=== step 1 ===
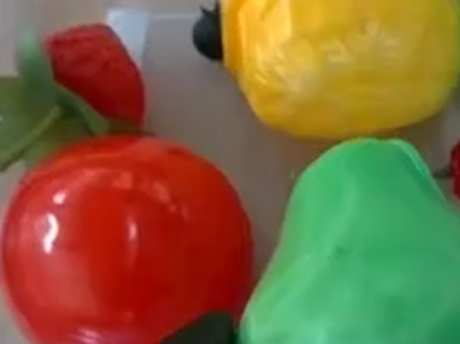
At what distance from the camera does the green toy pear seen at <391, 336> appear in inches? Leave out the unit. 3.2
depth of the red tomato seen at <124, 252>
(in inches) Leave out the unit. 5.5
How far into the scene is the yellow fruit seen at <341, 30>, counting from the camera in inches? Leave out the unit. 5.4
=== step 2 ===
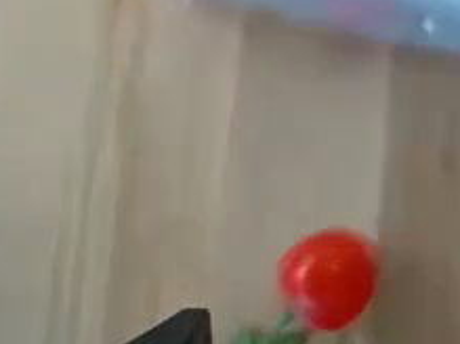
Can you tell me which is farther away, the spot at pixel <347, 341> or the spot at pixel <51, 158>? spot at pixel <51, 158>
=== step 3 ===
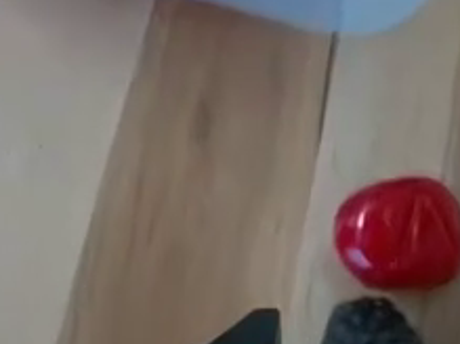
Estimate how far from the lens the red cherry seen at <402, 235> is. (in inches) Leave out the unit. 4.8
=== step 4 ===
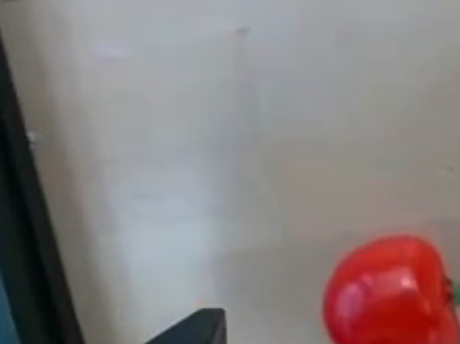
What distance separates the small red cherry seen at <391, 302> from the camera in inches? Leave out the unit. 4.9
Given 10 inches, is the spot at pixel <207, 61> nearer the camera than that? Yes
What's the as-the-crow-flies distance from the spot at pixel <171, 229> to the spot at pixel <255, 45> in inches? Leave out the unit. 1.7
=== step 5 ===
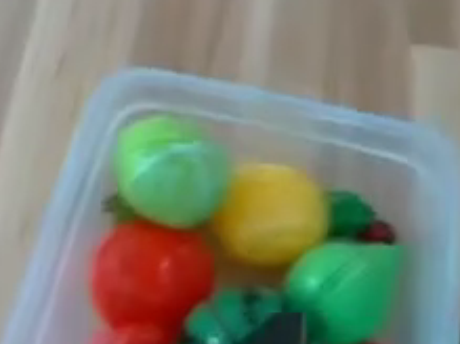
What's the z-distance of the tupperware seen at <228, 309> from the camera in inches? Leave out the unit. 11.2
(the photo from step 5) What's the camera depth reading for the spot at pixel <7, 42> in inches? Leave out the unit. 16.1
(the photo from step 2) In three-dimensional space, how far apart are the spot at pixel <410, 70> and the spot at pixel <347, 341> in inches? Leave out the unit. 3.1
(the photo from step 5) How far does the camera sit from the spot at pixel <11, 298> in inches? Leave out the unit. 13.2
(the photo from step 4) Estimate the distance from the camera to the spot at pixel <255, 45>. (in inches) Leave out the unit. 5.5
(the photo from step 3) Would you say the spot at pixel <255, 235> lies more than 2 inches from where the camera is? Yes
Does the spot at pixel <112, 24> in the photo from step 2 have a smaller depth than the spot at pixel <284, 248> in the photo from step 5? Yes
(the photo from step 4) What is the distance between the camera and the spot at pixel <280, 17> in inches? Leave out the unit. 5.4
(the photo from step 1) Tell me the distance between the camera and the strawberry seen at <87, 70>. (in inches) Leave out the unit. 6.7
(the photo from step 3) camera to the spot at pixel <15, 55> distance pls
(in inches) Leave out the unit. 6.5
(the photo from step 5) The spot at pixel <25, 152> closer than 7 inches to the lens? No
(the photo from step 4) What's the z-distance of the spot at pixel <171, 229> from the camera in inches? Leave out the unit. 5.9
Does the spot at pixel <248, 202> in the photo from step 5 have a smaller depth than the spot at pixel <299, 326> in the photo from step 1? No
